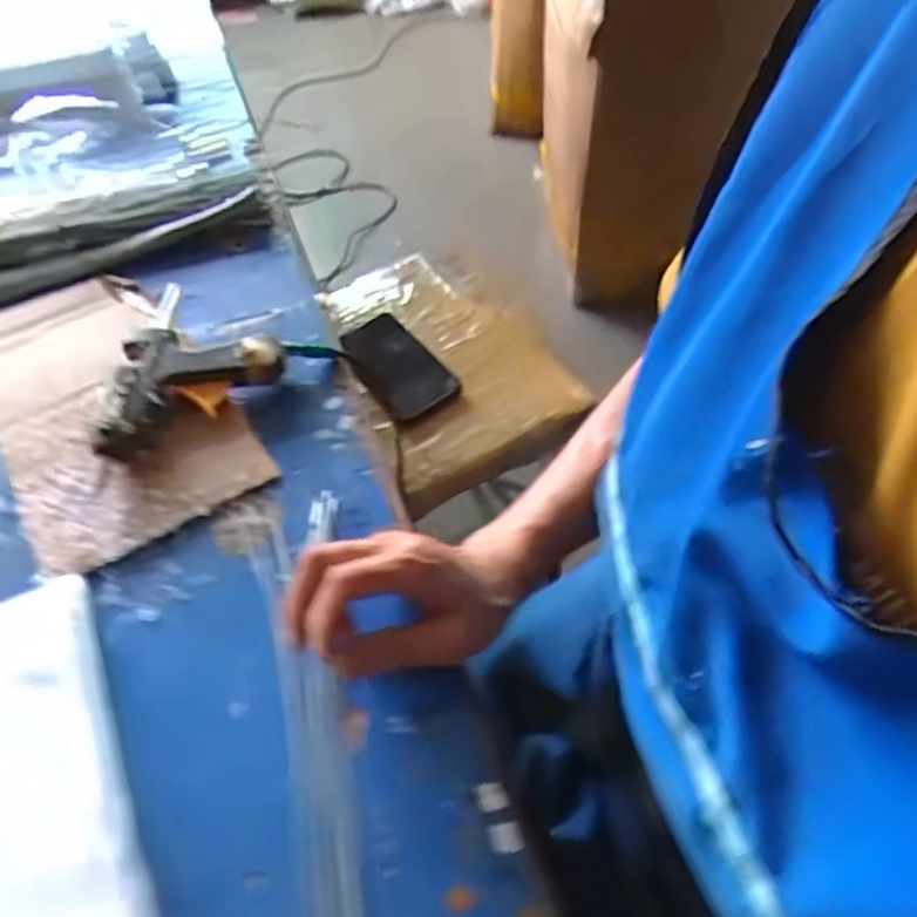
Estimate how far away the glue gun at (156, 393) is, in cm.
50.0
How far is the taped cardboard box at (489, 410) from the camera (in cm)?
84.9
